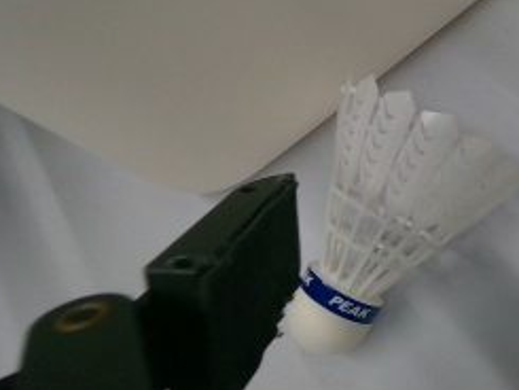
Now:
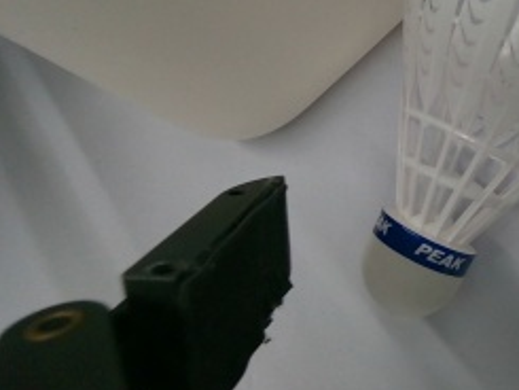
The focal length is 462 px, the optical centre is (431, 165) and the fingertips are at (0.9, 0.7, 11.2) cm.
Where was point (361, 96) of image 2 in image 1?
[309, 161]
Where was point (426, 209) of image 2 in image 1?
[342, 267]
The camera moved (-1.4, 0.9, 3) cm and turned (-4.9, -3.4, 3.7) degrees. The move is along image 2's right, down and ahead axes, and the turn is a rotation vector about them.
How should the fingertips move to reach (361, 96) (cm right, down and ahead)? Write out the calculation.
Match in image 1: (309, 161)
Lens distortion: small
Without the rotation = (309, 161) rotated by (4.9, 3.4, -3.7) degrees = (336, 129)
Shift in y = 129 - 96 = 33 px
Pixels from centre = 129 - 165 = -36 px
Depth = (focal length · move down - pixels from centre · move ahead) / shift = (462 · 0.9 - (-36) · 3) / 33 = (415.8 - (-108)) / 33 = 523.8 / 33 = 15.9 cm
Right of the camera = (x - centre x) · depth / focal length = (361 - 431) · 15.9 / 462 = -2.4 cm
Down from the camera = (y - centre y) · depth / focal length = (96 - 165) · 15.9 / 462 = -2.4 cm
Offset = (right, down, depth) - fingertips = (-2.4, -2.4, 15.9) - (0.9, 0.7, 11.2) = (-3.3, -3.1, 4.7) cm
Between the fingers? no
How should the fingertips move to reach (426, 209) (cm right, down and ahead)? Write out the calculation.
Match in image 1: (342, 267)
Lens distortion: small
Without the rotation = (342, 267) rotated by (4.9, 3.4, -3.7) degrees = (377, 230)
Shift in x = 377 - 426 = -49 px
Pixels from centre = 377 - 431 = -54 px
Depth = (focal length · move right - pixels from centre · move ahead) / shift = (462 · (-1.4) - (-54) · 3) / (-49) = (-646.8 - (-162)) / (-49) = -484.8 / (-49) = 9.9 cm
Right of the camera = (x - centre x) · depth / focal length = (426 - 431) · 9.9 / 462 = -0.1 cm
Down from the camera = (y - centre y) · depth / focal length = (209 - 165) · 9.9 / 462 = 0.9 cm
Offset = (right, down, depth) - fingertips = (-0.1, 0.9, 9.9) - (0.9, 0.7, 11.2) = (-1.0, 0.2, -1.3) cm
Between the fingers? yes
